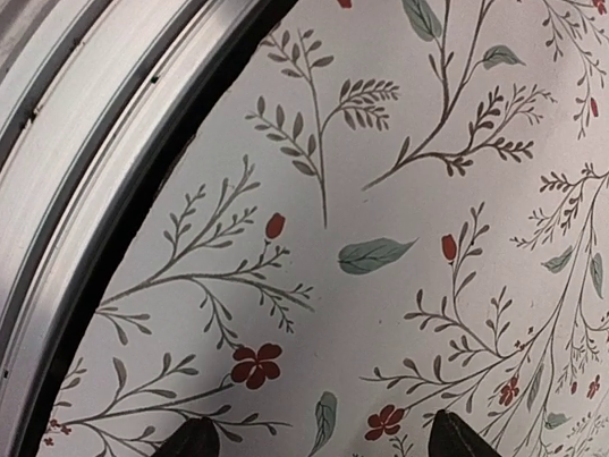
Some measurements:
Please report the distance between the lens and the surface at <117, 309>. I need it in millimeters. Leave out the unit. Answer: 114
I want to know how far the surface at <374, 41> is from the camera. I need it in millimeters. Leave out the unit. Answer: 130
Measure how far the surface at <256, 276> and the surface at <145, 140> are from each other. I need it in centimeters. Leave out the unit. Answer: 5.7
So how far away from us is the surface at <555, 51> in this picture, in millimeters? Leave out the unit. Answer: 157
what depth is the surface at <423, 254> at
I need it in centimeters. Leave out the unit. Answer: 14.3
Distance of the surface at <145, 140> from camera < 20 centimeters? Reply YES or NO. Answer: YES.
